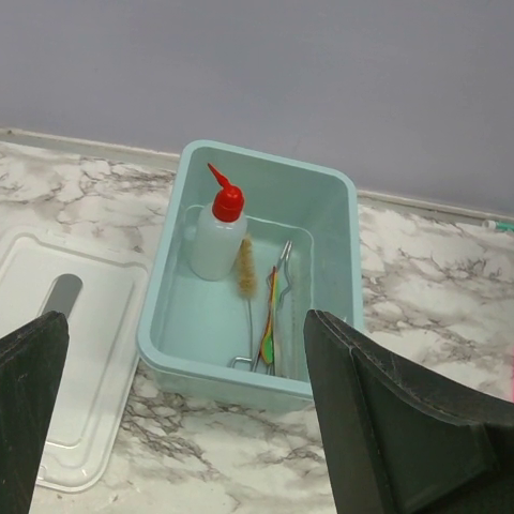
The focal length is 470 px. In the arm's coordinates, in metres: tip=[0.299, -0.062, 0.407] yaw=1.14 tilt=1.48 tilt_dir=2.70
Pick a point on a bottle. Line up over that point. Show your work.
Bottle: pixel (221, 222)
Spot straight below the gripper: (133, 501)
Gap right in the image ~ 0.071 m
Gap up in the image ~ 0.276 m
Image right, in the arm's axes = (cos(yaw), sin(yaw)) = (cos(1.14), sin(1.14)) = (0.418, 0.909)
Image up, in the arm's axes = (-sin(yaw), cos(yaw)) = (-0.909, 0.418)
Move = gap right * image right + gap up * image up = 0.071 * (0.418, 0.909) + 0.276 * (-0.909, 0.418) = (-0.221, 0.180) m
Goal = tip + move = (0.299, -0.062) + (-0.221, 0.180) = (0.078, 0.118) m
Distance to move = sqrt((-0.221)**2 + 0.180**2) = 0.285 m
Lined up to begin with (within 0.02 m)? 0.285 >= 0.02, so no
